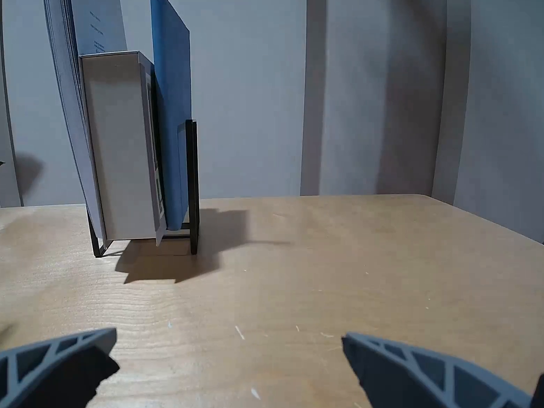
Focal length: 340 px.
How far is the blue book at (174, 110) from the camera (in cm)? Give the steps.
Actual size: about 20.7 cm
Opposite edges: (168, 1), (181, 226)
Size in pixels = sqrt((181 - 168)^2 + (226 - 1)^2) = 225 px
Distance from the camera = focal length * actual size / size in pixels = 340 * 20.7 / 225 = 31.3 cm
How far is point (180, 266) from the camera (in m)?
0.345
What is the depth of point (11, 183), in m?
1.452
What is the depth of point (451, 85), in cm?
149.9
